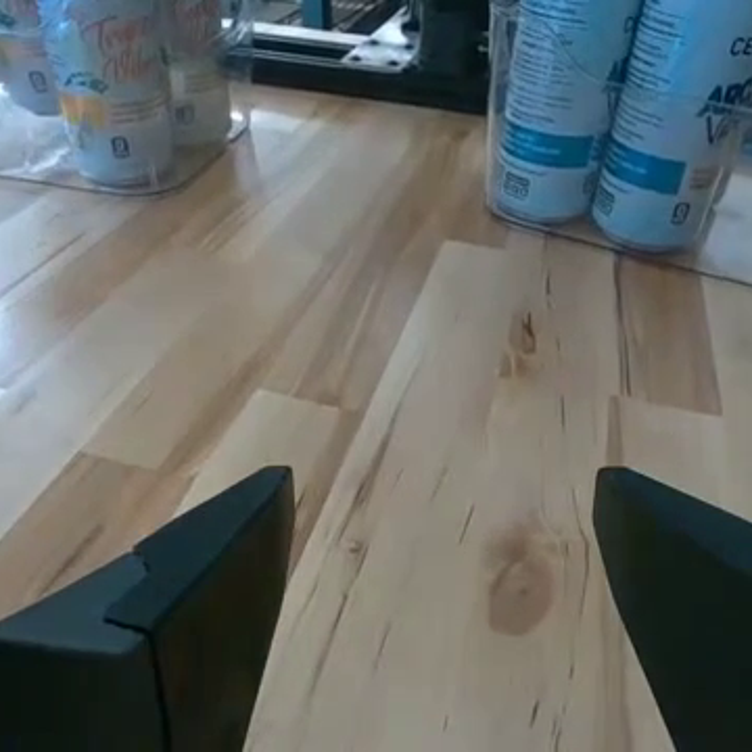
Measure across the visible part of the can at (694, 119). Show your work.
True size ≈ 5.4 cm
Endpoints: (620, 99), (737, 131)
Size in the image = √((737 - 620)² + (131 - 99)²) = 121 px
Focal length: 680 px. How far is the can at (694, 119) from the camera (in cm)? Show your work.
Distance from the camera = focal length × true size / size in the image = 680 × 5.4 / 121 = 30.3 cm
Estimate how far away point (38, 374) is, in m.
0.26
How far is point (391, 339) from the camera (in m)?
0.29
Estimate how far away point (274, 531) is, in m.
0.09
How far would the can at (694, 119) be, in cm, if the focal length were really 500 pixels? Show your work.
Distance from the camera = focal length × true size / size in the image = 500 × 5.4 / 121 = 22.3 cm
